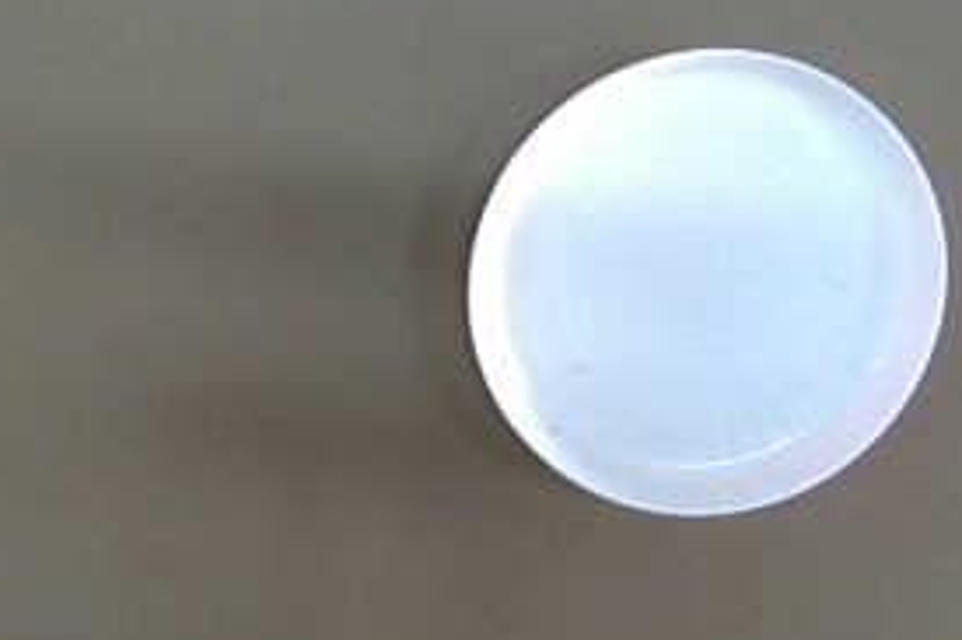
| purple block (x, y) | not in frame |
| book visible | false |
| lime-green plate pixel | not in view |
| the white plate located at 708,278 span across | 18.8cm |
